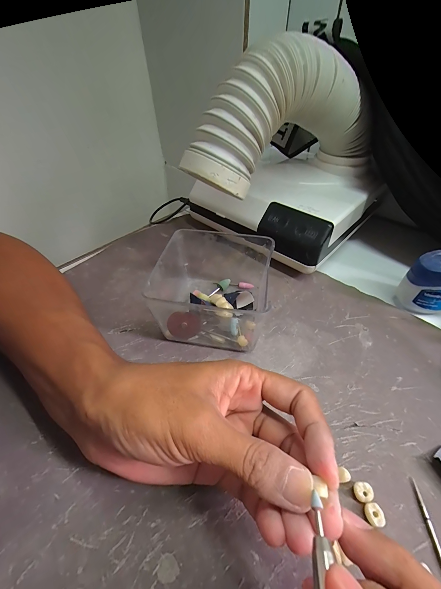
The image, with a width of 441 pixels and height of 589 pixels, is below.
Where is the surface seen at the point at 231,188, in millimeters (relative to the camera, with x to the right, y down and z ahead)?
(9, -84, 198)

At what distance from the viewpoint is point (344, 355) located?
0.216m

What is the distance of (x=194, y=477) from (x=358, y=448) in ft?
0.361

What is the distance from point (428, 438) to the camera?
0.171 meters

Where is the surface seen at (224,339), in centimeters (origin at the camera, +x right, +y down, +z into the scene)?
(0.4, 3.9, 21.6)

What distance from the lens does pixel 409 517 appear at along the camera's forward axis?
143 mm

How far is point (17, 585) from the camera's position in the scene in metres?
0.125

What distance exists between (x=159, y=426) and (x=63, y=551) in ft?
0.329

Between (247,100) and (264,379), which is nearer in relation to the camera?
(264,379)

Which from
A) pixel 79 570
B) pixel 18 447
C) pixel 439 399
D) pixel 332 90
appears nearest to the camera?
pixel 79 570

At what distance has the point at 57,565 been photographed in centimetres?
13.0

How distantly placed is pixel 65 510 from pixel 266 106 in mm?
301

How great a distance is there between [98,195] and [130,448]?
1.365ft

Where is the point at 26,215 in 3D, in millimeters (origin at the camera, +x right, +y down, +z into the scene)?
(-313, -128, 402)

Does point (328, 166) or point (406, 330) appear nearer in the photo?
point (406, 330)

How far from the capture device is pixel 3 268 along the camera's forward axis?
203mm

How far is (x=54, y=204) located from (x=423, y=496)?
1.724ft

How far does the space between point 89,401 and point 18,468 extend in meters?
0.093

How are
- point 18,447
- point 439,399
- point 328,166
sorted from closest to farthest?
1. point 18,447
2. point 439,399
3. point 328,166

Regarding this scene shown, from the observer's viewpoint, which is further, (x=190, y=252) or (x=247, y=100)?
(x=190, y=252)

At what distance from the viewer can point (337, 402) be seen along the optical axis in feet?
0.618

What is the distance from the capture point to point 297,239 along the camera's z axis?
25.6 cm

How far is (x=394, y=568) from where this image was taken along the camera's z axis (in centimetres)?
8.6
